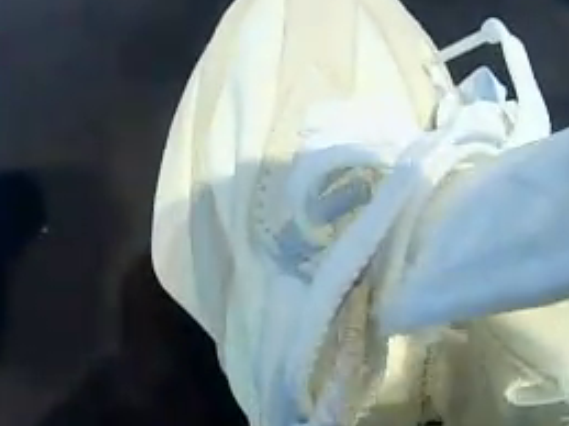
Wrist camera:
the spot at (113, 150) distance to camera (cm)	19.2
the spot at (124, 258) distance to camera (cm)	18.2
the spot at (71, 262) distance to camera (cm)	18.1
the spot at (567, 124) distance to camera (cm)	20.6
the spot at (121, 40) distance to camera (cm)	20.5
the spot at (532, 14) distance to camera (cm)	22.1
